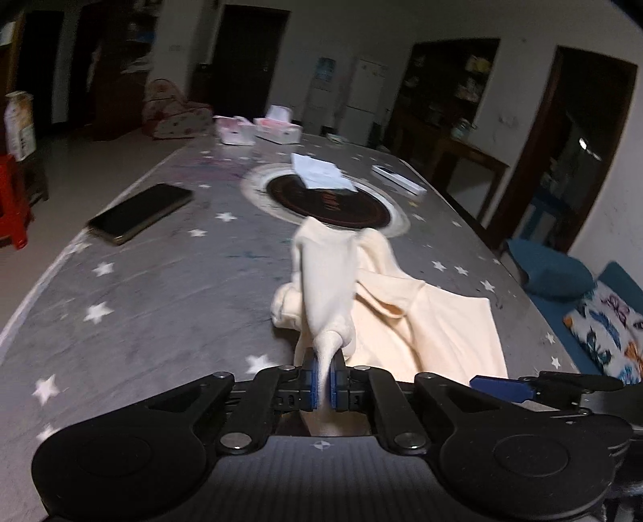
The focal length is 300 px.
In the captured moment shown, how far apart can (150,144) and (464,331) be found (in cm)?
337.8

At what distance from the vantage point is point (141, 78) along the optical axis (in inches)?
102.20

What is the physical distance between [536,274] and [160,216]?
4.279ft

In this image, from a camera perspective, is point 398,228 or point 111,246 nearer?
point 111,246

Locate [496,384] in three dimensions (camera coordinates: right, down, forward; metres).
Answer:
(0.138, 0.082, 0.200)

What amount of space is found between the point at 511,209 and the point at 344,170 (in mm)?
2177

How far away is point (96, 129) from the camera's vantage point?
2.420m

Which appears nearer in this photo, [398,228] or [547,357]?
[547,357]

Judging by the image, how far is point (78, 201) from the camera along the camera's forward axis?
147.9 cm

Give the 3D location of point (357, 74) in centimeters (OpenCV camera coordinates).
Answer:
(49.4, -303.4, 356.3)

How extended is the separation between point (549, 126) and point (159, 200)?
2.739m

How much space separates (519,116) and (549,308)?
1.873m

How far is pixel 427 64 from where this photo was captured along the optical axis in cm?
333.3

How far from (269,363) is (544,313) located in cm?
130.0

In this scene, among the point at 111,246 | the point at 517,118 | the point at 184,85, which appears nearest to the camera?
the point at 111,246

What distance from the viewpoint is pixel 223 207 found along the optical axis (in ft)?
1.338

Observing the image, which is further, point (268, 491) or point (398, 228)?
point (398, 228)

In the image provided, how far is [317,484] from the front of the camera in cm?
4.8

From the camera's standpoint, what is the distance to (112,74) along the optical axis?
2.107 metres

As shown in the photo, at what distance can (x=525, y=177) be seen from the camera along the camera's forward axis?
198.2 centimetres

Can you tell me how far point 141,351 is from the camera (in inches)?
7.81

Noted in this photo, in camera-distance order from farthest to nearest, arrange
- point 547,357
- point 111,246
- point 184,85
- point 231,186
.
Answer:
point 184,85, point 231,186, point 547,357, point 111,246

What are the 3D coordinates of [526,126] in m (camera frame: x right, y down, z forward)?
(1.701, -1.310, 1.825)
